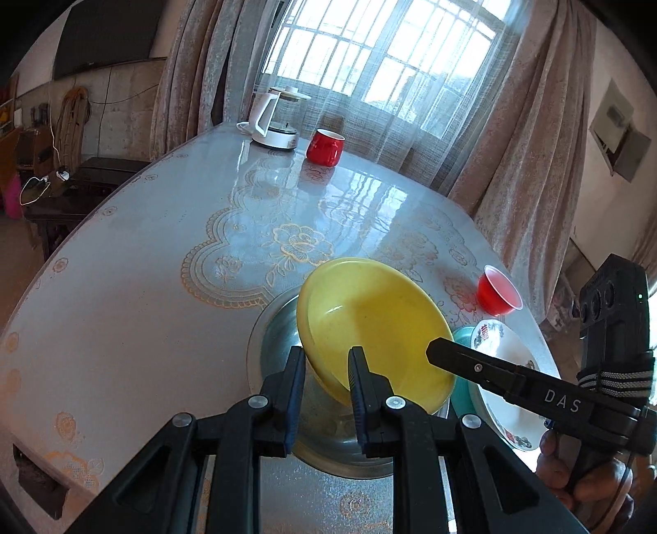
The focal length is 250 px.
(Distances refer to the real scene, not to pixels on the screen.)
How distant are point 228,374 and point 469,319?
382 millimetres

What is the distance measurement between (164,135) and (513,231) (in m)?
1.726

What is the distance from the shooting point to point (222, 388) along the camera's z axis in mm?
187

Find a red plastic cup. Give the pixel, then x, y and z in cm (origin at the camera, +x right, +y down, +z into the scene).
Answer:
[495,294], at (30.8, 1.4, 38.6)

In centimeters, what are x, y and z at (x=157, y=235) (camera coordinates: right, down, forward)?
(-22.0, -6.7, 26.9)

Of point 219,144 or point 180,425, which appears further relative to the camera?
point 219,144

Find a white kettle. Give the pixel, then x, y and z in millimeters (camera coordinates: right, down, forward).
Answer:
(273,119), at (-143, -456, 568)

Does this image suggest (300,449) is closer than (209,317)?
Yes

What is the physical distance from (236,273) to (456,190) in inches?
43.50

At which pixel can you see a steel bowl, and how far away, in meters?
(279,337), 0.189 meters

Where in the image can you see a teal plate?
(462, 394)

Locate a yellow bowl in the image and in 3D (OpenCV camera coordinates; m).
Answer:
(378, 312), at (0.041, 0.020, 0.195)

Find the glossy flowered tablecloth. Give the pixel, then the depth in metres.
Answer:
(144, 288), 0.217 metres

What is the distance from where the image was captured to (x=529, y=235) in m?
0.975

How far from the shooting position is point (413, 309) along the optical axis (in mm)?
189

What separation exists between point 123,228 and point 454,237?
729 mm

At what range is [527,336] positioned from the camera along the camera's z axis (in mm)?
435

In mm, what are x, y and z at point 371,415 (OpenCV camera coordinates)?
(15, 42, 74)

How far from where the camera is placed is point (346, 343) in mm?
174

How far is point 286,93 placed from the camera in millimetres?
489

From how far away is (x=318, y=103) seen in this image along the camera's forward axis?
85.7 cm

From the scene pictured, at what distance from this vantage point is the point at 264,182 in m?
0.449
